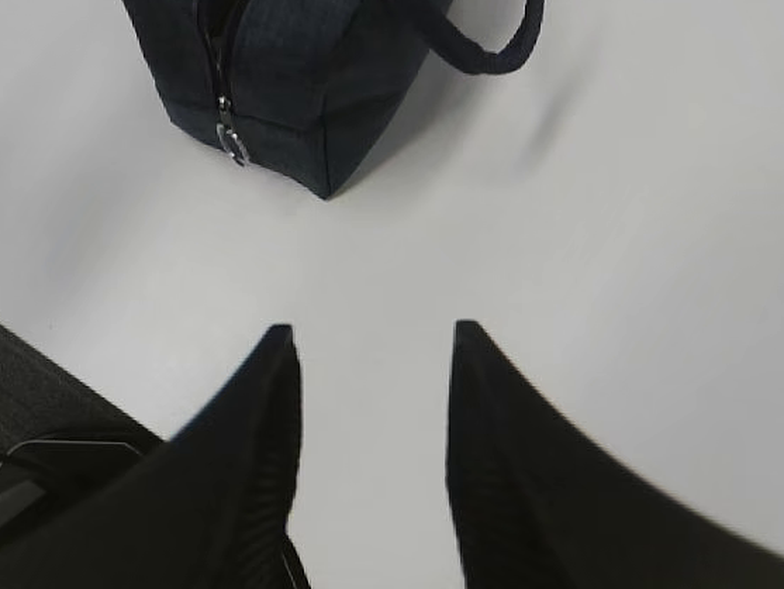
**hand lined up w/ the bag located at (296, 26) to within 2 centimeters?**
no

